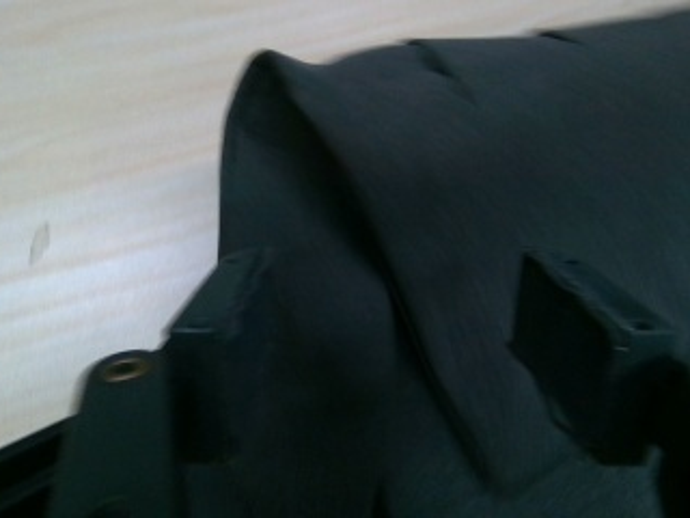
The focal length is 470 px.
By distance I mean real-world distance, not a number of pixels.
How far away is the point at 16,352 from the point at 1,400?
0.016 m

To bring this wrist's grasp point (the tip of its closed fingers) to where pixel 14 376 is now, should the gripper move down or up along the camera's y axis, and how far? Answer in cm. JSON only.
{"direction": "down", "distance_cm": 3.1}

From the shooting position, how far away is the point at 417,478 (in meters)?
0.158

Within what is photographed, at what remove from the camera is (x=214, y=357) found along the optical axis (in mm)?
72

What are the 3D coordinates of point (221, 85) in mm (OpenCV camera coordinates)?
(-59, -83, 224)

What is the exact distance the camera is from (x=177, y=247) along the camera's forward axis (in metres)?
0.185

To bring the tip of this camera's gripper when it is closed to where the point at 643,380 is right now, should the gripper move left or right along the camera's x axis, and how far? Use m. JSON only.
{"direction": "right", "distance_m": 0.033}

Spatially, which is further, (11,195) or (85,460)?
(11,195)

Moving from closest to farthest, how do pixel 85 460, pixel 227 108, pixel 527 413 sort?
pixel 85 460, pixel 527 413, pixel 227 108

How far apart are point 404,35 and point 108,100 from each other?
15.6 centimetres

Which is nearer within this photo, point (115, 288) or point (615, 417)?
point (615, 417)

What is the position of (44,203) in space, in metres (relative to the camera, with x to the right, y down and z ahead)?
(-0.118, -0.022, 0.185)

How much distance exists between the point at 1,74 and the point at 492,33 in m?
0.252

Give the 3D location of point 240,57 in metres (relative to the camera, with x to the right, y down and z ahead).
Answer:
(-0.052, -0.101, 0.234)

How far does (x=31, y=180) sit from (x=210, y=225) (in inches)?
2.88

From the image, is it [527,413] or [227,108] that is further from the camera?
[227,108]

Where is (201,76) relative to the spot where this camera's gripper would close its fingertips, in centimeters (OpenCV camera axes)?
(-8.1, -9.5, 11.2)

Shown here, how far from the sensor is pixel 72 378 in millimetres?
158

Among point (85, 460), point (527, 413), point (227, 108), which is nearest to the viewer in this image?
point (85, 460)

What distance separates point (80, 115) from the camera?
20.6 cm

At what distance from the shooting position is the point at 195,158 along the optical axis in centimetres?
20.4

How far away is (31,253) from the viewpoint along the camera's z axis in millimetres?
176

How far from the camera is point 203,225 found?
7.49 inches

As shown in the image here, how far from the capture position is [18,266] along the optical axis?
17.3 cm

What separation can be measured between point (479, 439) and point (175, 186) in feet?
0.503

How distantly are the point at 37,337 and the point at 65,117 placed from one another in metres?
0.099

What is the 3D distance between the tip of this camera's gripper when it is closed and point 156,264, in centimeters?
10.8
